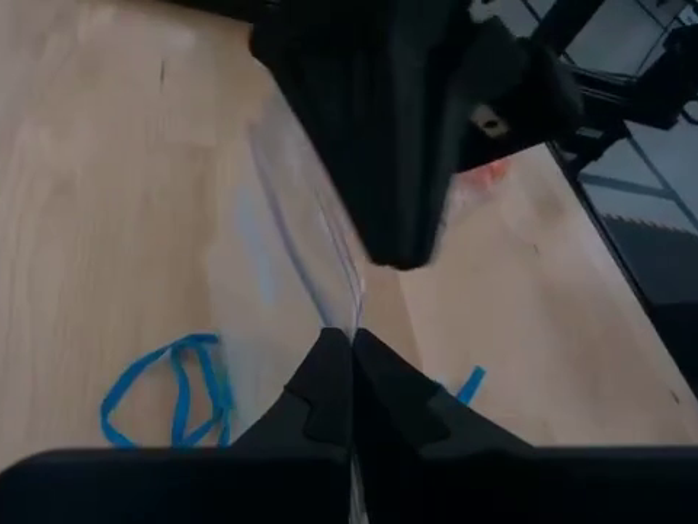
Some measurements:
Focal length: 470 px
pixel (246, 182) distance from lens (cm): 33.9
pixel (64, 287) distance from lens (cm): 24.1
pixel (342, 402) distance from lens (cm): 7.0
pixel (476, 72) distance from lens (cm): 14.5
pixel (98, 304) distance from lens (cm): 24.3
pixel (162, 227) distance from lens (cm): 28.7
